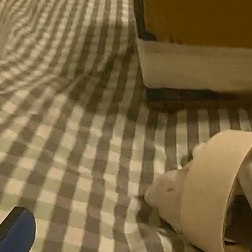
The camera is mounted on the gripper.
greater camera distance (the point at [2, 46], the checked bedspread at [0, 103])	point at [2, 46]
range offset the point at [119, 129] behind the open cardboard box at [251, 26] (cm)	5
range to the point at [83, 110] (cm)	22
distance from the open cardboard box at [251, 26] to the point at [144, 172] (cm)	13
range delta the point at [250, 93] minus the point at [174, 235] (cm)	5
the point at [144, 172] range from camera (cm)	20
